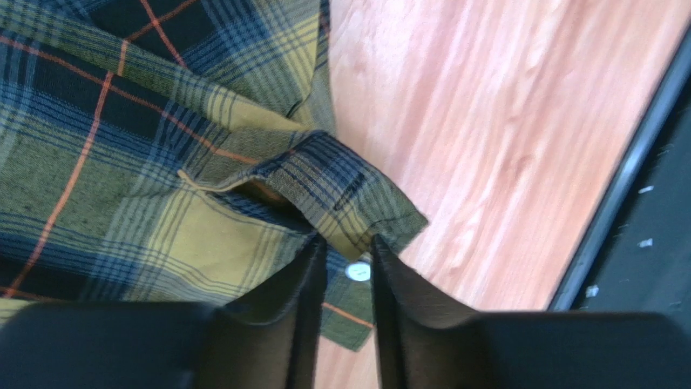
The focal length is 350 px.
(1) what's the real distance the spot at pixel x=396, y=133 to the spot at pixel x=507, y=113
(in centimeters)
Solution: A straight line from the spot at pixel x=396, y=133 to the spot at pixel x=507, y=113 would be 6 cm long.
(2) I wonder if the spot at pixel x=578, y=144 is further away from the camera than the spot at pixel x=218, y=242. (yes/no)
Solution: yes
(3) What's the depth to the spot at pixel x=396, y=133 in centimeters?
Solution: In this image, the depth of the spot at pixel x=396, y=133 is roughly 18 cm.
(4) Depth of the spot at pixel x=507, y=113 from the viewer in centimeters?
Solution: The distance between the lens and the spot at pixel x=507, y=113 is 18 cm.
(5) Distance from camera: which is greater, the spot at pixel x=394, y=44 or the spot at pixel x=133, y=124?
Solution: Between the spot at pixel x=394, y=44 and the spot at pixel x=133, y=124, the one lying at greater depth is the spot at pixel x=394, y=44.
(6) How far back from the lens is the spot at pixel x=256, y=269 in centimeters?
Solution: The scene depth at the spot at pixel x=256, y=269 is 17 cm.
